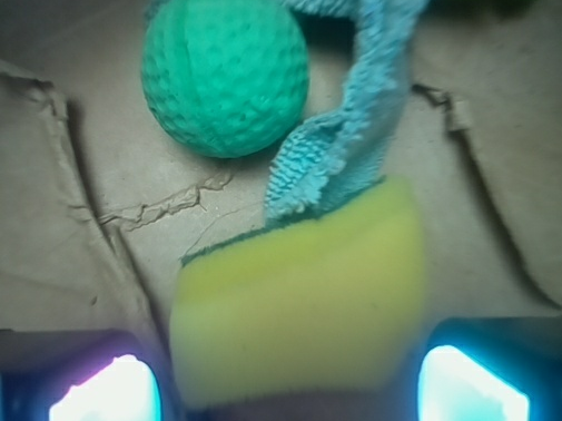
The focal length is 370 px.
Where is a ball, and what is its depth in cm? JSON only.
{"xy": [225, 58], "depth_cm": 7.0}
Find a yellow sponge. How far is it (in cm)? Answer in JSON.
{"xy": [292, 277], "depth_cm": 9.2}
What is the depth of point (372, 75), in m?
0.079
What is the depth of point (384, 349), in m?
0.097
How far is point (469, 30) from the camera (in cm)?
11.2
